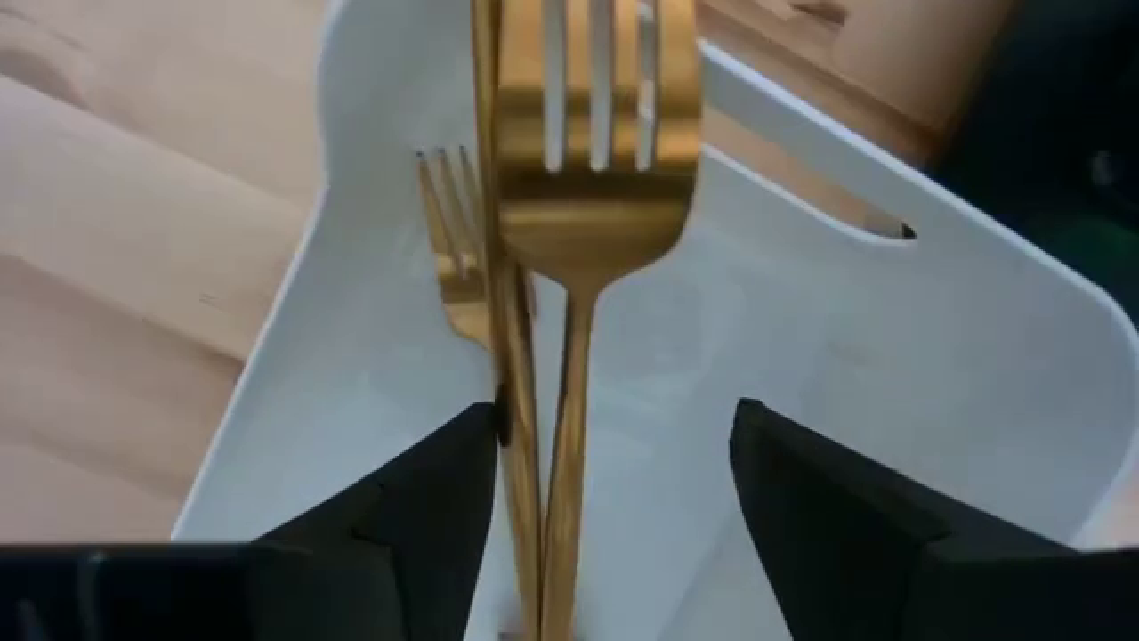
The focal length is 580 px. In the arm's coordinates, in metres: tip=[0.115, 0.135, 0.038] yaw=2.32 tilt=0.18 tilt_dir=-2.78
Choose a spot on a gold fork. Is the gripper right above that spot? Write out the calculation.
Gold fork: at (591, 221)
Where the gripper would land: (590, 353)
Gap right in the image ≈ -0.009 m
Gap up in the image ≈ 0.037 m
Image right, in the arm's axes = (cos(yaw), sin(yaw)) = (cos(2.32), sin(2.32)) = (-0.681, 0.732)
Image up, in the arm's axes = (-sin(yaw), cos(yaw)) = (-0.732, -0.681)
Move = gap right * image right + gap up * image up = -0.009 * (-0.681, 0.732) + 0.037 * (-0.732, -0.681) = (-0.021, -0.032) m
Target = tip + move = (0.115, 0.135) + (-0.021, -0.032) = (0.094, 0.103) m
Length of the move = sqrt((-0.021)^2 + (-0.032)^2) = 0.038 m
Lined up (within 0.02 m)? 0.038 >= 0.02, so no
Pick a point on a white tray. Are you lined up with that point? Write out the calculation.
White tray: at (931, 346)
Where the gripper would land: (590, 353)
Gap right in the image ≈ 0.101 m
Gap up in the image ≈ 0.000 m
Image right, in the arm's axes = (cos(yaw), sin(yaw)) = (cos(2.32), sin(2.32)) = (-0.681, 0.732)
Image up, in the arm's axes = (-sin(yaw), cos(yaw)) = (-0.732, -0.681)
Move = gap right * image right + gap up * image up = 0.101 * (-0.681, 0.732) + 0.000 * (-0.732, -0.681) = (-0.069, 0.074) m
Target = tip + move = (0.115, 0.135) + (-0.069, 0.074) = (0.046, 0.209) m
Length of the move = sqrt((-0.069)^2 + 0.074^2) = 0.101 m
Lined up (within 0.02 m)? 0.101 >= 0.02, so no
